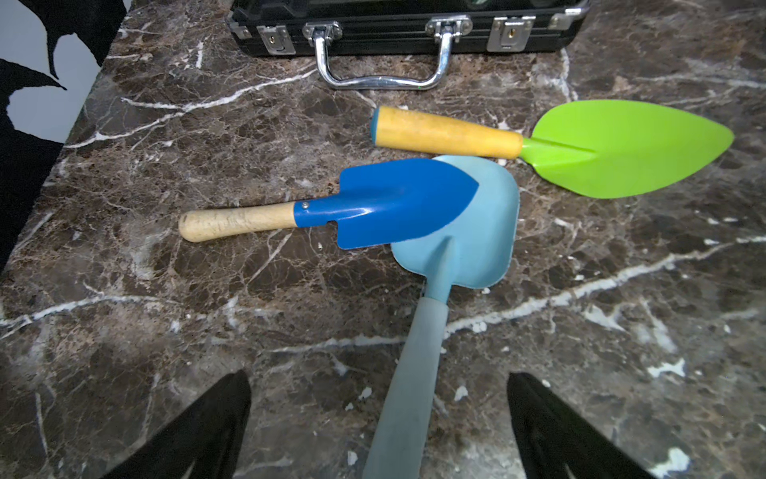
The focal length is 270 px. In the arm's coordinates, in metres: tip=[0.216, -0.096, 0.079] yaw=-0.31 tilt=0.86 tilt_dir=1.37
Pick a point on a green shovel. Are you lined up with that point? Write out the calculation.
Green shovel: pixel (610, 148)
Going straight down, the gripper lands at: (391, 369)
Gap right in the image ~ 0.153 m
Gap up in the image ~ 0.128 m
Image right, in the arm's axes = (cos(yaw), sin(yaw)) = (cos(-0.31), sin(-0.31)) = (0.952, -0.305)
Image up, in the arm's axes = (-sin(yaw), cos(yaw)) = (0.305, 0.952)
Move = gap right * image right + gap up * image up = 0.153 * (0.952, -0.305) + 0.128 * (0.305, 0.952) = (0.185, 0.075) m
Goal = tip + move = (0.216, -0.096) + (0.185, 0.075) = (0.401, -0.021) m
Distance to move = sqrt(0.185**2 + 0.075**2) = 0.200 m
Lined up (within 0.02 m)? 0.200 >= 0.02, so no
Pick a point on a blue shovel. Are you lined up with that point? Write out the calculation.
Blue shovel: pixel (397, 200)
Going straight down, the gripper lands at: (391, 369)
Gap right in the image ~ 0.008 m
Gap up in the image ~ 0.096 m
Image right, in the arm's axes = (cos(yaw), sin(yaw)) = (cos(-0.31), sin(-0.31)) = (0.952, -0.305)
Image up, in the arm's axes = (-sin(yaw), cos(yaw)) = (0.305, 0.952)
Move = gap right * image right + gap up * image up = 0.008 * (0.952, -0.305) + 0.096 * (0.305, 0.952) = (0.037, 0.089) m
Goal = tip + move = (0.216, -0.096) + (0.037, 0.089) = (0.253, -0.007) m
Distance to move = sqrt(0.037**2 + 0.089**2) = 0.096 m
Lined up (within 0.02 m)? 0.096 >= 0.02, so no
